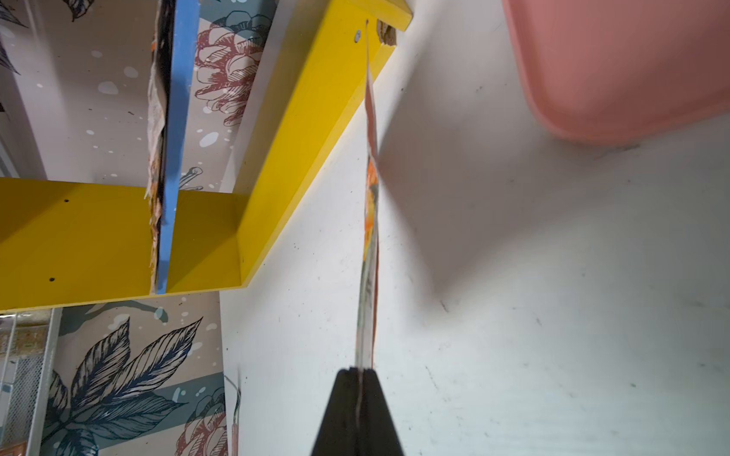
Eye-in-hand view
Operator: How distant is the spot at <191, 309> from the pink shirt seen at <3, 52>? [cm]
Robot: no pink shirt visible
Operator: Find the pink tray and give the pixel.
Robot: <632, 51>
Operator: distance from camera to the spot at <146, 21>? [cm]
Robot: ~46.2 centimeters
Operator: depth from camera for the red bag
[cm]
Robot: not in the image
